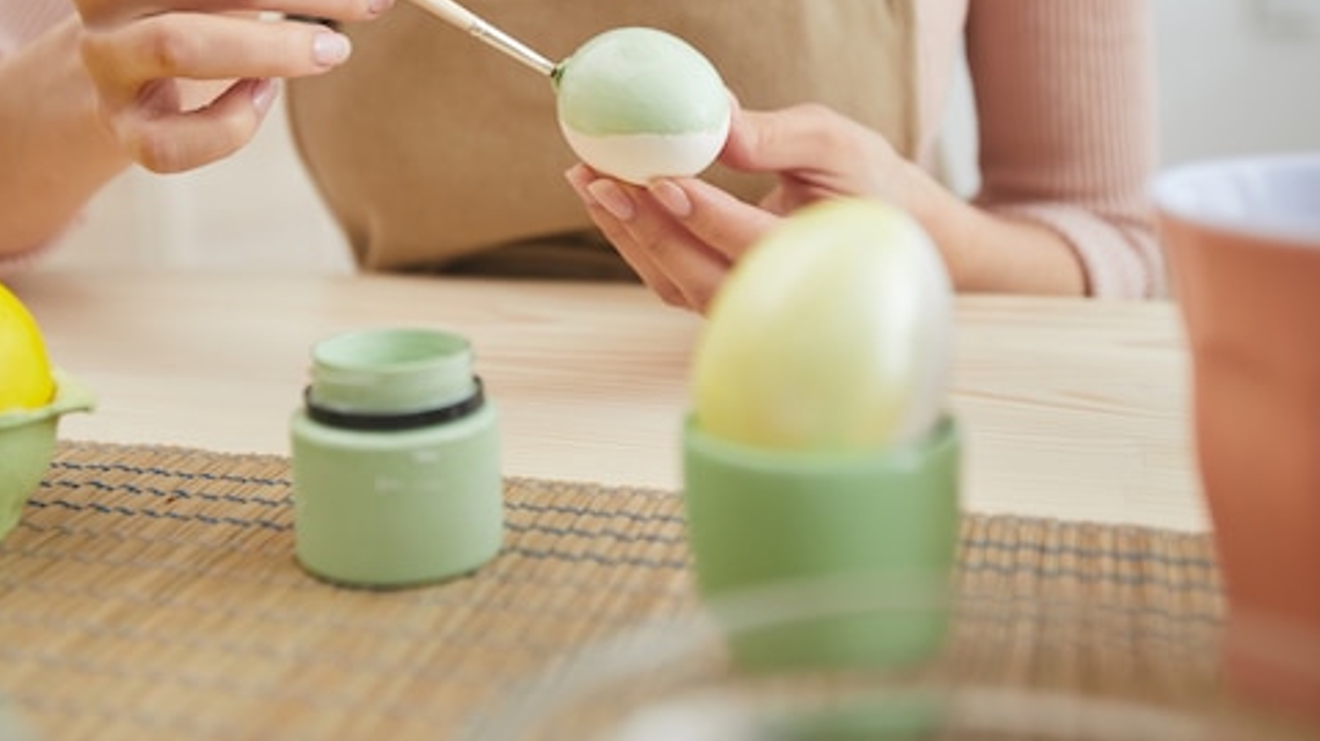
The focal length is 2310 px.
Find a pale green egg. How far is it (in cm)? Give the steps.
Pixel: (828, 334)
Endpoints: (717, 436), (930, 241)
Apparent size = √((930 - 717)² + (436 - 241)²) = 289 px
True size ≈ 5.3 cm
Depth = focal length · true size / apparent size = 2310 · 5.3 / 289 = 42.4 cm
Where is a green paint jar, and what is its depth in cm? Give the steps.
Pixel: (395, 461)
Endpoints: (395, 329), (398, 585)
Apparent size = √((398 - 395)² + (585 - 329)²) = 256 px
True size ≈ 5.6 cm
Depth = focal length · true size / apparent size = 2310 · 5.6 / 256 = 50.5 cm
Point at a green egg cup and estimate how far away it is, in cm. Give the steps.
Pixel: (825, 546)
Endpoints: (690, 530), (952, 563)
Apparent size = √((952 - 690)² + (563 - 530)²) = 264 px
True size ≈ 4.8 cm
Depth = focal length · true size / apparent size = 2310 · 4.8 / 264 = 42.0 cm
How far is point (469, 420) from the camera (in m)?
0.51
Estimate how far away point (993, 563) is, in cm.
50.5
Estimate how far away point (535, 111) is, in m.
0.87
